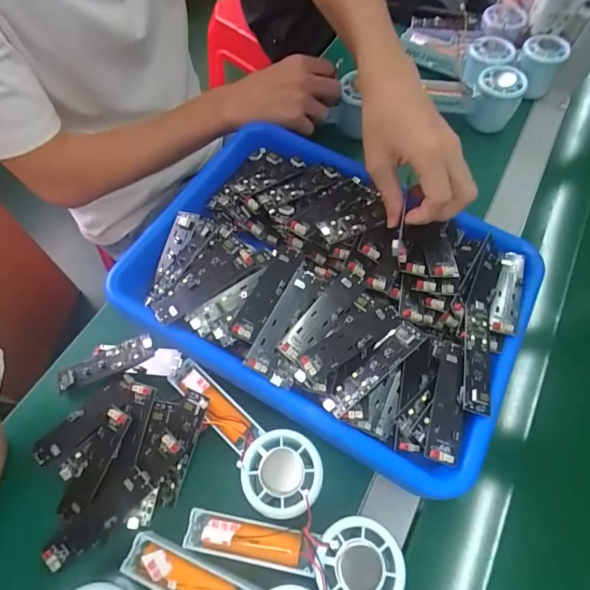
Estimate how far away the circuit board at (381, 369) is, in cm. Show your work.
Endpoints: (328, 411), (416, 327)
Actual span ≈ 9.2 cm
Span in pixels = √((416 − 328)² + (411 − 327)²) = 122 px
Focal length ≈ 400 px
Depth = focal length × actual span / span in pixels = 400 × 9.2 / 122 = 30.2 cm
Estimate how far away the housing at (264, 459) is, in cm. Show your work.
Endpoints: (187, 358), (292, 518)
Actual span ≈ 14.9 cm
Span in pixels = √((292 − 187)² + (518 − 358)²) = 191 px
Depth = focal length × actual span / span in pixels = 400 × 14.9 / 191 = 31.2 cm
